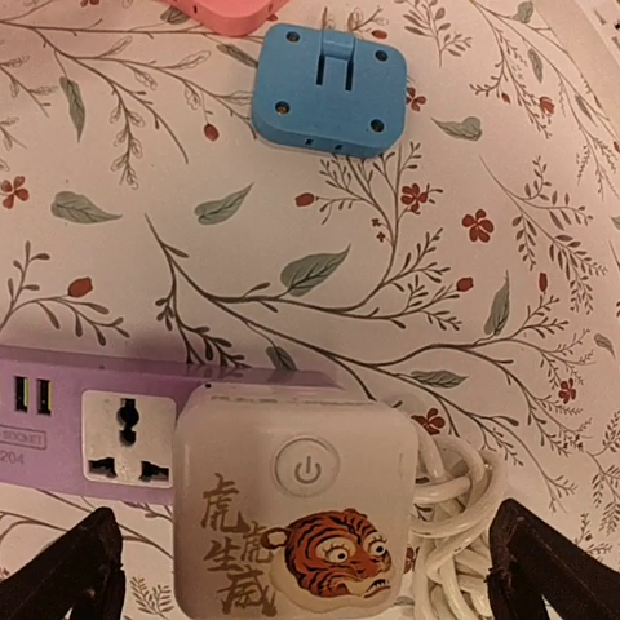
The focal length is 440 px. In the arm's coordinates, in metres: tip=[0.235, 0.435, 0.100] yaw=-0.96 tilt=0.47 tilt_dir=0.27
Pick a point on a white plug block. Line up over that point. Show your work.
White plug block: pixel (296, 517)
Going straight down, the gripper lands at: (305, 534)
Error right in the image ≈ -0.003 m
Error up in the image ≈ 0.008 m
Image right, in the arm's axes = (cos(yaw), sin(yaw)) = (cos(-0.96), sin(-0.96)) = (0.574, -0.819)
Image up, in the arm's axes = (-sin(yaw), cos(yaw)) = (0.819, 0.574)
Move = error right · image right + error up · image up = -0.003 · (0.574, -0.819) + 0.008 · (0.819, 0.574) = (0.005, 0.007) m
Goal = tip + move = (0.235, 0.435) + (0.005, 0.007) = (0.240, 0.442) m
Distance to move = √(0.005² + 0.007²) = 0.009 m
Lined up before moving (within 0.02 m)? 0.009 < 0.02, so yes
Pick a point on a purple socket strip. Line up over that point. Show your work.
Purple socket strip: pixel (53, 426)
Going straight down, the gripper lands at: (305, 534)
Error right in the image ≈ -0.080 m
Error up in the image ≈ 0.013 m
Image right, in the arm's axes = (cos(yaw), sin(yaw)) = (cos(-0.96), sin(-0.96)) = (0.574, -0.819)
Image up, in the arm's axes = (-sin(yaw), cos(yaw)) = (0.819, 0.574)
Move = error right · image right + error up · image up = -0.080 · (0.574, -0.819) + 0.013 · (0.819, 0.574) = (-0.035, 0.073) m
Goal = tip + move = (0.235, 0.435) + (-0.035, 0.073) = (0.200, 0.508) m
Distance to move = √((-0.035)² + 0.073²) = 0.081 m
Lined up before moving (within 0.02 m)? 0.081 ≥ 0.02, so no
